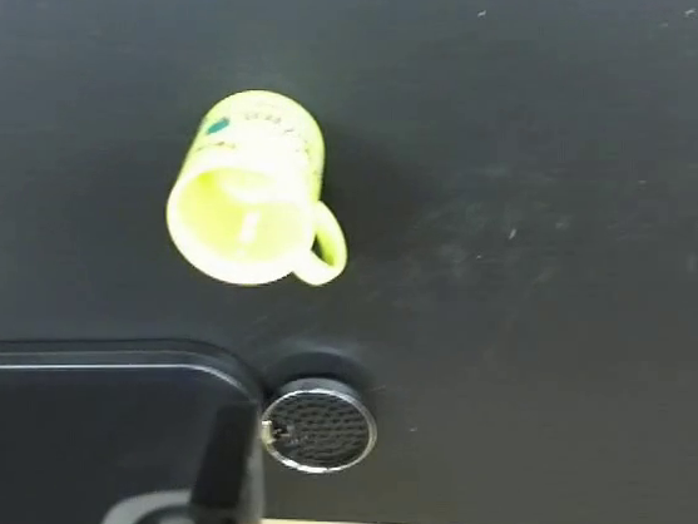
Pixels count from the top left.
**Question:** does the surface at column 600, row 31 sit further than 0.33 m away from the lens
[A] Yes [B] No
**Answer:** [A] Yes

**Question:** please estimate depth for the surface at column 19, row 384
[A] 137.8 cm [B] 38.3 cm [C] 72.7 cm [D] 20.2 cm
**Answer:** [C] 72.7 cm

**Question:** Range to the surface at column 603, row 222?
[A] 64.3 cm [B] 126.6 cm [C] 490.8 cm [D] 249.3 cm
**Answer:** [A] 64.3 cm

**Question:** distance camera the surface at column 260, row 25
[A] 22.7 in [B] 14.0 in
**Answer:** [A] 22.7 in

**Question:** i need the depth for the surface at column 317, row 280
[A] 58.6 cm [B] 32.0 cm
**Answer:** [A] 58.6 cm

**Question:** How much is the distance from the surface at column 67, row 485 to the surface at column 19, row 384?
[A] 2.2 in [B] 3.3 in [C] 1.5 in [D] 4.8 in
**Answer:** [D] 4.8 in

